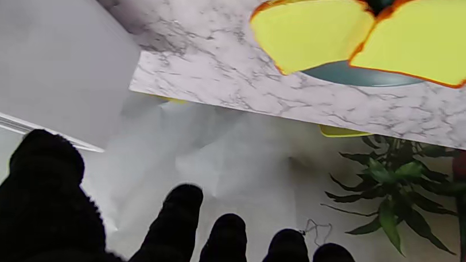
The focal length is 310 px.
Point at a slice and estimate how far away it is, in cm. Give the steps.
Pixel: (311, 25)
Edge pixels: (257, 41), (371, 12)
Size in the image = √((371 − 257)² + (41 − 12)²) = 118 px
Actual size ≈ 10.0 cm
Depth = focal length × actual size / size in the image = 310 × 10.0 / 118 = 26.3 cm
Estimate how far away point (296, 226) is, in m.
0.82
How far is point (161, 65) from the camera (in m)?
0.53
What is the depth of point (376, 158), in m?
0.86
